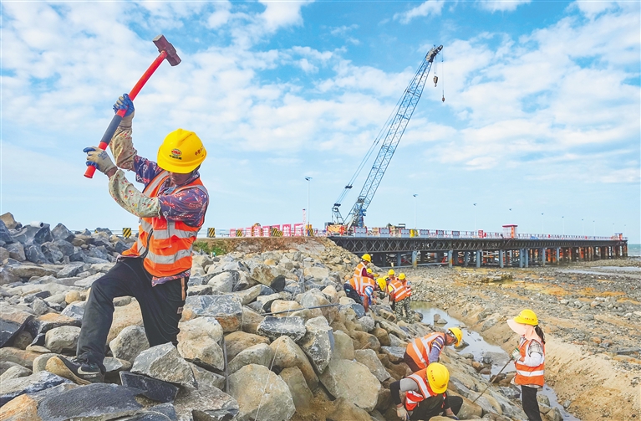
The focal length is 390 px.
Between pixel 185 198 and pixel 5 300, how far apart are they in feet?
16.4

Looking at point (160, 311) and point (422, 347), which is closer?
point (160, 311)

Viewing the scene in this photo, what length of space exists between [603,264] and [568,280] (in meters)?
36.9

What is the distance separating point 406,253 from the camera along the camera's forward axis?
41.7 metres

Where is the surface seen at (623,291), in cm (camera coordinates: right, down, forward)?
(1826, 488, 2373)

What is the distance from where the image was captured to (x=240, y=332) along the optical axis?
161 inches

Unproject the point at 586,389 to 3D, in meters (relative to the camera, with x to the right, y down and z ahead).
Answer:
(5.56, 3.74, 8.25)

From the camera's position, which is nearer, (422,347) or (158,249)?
(158,249)

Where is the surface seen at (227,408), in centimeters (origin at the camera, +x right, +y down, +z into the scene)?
(-64, 137, 272)

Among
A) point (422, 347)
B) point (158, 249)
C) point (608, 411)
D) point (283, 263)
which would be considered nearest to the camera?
point (158, 249)

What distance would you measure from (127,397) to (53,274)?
758 centimetres

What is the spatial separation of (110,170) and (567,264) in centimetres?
6690

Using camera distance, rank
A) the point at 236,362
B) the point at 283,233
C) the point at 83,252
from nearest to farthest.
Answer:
the point at 236,362 → the point at 83,252 → the point at 283,233

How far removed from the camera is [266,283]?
20.8ft

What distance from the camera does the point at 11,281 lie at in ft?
25.9

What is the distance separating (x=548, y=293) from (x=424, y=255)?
30.6 m

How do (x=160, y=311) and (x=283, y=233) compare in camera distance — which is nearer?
(x=160, y=311)

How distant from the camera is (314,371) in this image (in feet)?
13.5

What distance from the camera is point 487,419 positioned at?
5.10 metres

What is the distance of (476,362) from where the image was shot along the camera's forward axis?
9.84m

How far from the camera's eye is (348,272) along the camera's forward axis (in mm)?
21156

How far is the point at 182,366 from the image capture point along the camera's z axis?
8.76 ft

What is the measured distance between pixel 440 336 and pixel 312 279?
4355 millimetres
